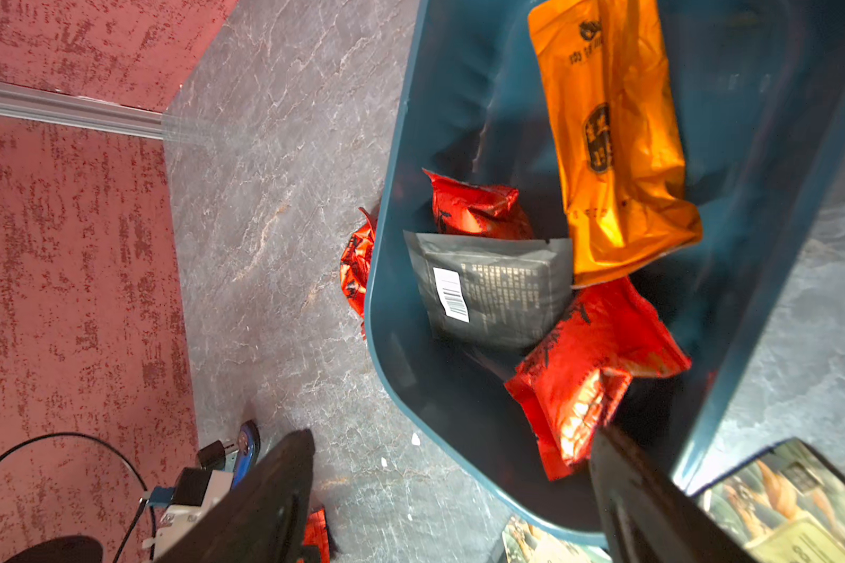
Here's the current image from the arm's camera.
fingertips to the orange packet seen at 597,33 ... 16.4 centimetres
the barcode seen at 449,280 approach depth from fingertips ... 10.7 centimetres
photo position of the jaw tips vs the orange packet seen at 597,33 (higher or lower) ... lower
